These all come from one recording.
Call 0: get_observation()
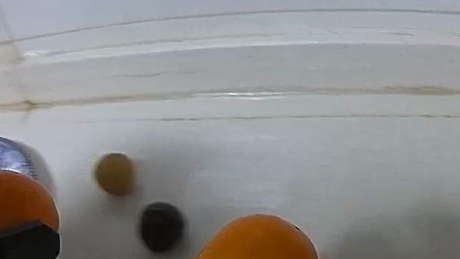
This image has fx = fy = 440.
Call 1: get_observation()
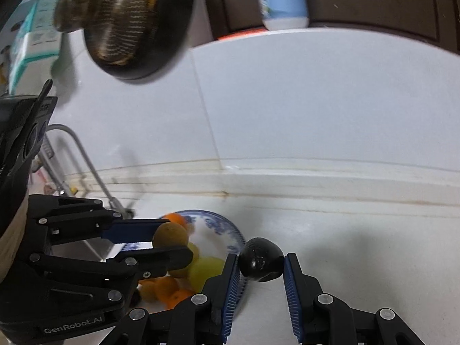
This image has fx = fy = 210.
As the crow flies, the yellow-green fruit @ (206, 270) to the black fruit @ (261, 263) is 12.0 centimetres.
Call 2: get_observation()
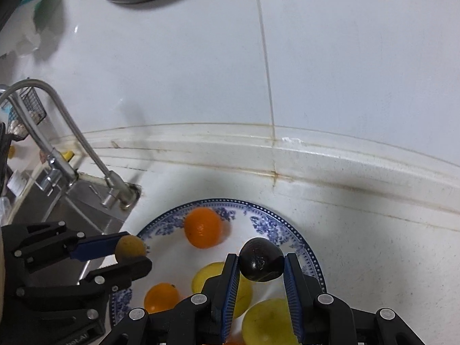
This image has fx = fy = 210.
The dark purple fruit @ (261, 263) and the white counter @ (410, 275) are 16.6 centimetres apart.
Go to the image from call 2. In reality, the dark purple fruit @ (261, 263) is 2.5 centimetres wide.
